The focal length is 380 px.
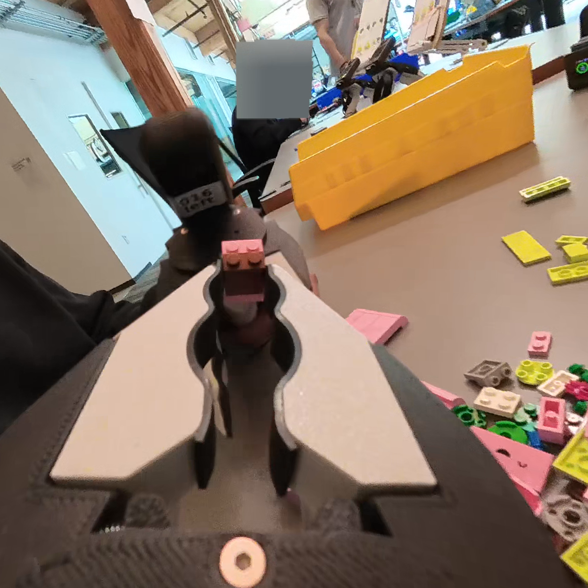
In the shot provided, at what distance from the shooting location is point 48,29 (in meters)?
4.258

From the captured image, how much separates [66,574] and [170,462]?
0.022 metres

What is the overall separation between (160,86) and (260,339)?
185.8 centimetres

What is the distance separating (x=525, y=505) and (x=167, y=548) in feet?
0.183

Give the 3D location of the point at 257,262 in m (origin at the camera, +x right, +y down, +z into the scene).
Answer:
(-0.014, -0.012, 0.140)

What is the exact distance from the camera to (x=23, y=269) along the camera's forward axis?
34.3 centimetres

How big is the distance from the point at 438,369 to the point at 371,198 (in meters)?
0.329

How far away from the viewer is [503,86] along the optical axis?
453mm

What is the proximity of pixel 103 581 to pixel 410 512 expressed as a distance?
1.78 inches

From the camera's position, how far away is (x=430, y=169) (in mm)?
502

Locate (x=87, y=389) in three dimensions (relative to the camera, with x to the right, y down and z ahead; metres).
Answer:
(-0.044, 0.020, 0.075)

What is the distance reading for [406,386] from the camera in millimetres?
85

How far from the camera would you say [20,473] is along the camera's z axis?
0.058m

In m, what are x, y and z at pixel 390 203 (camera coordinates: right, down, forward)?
(0.122, -0.119, 0.525)

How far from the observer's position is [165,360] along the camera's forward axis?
0.085m

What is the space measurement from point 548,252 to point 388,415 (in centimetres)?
26.8

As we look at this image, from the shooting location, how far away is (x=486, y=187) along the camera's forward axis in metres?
0.435

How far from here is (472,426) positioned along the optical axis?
198 mm
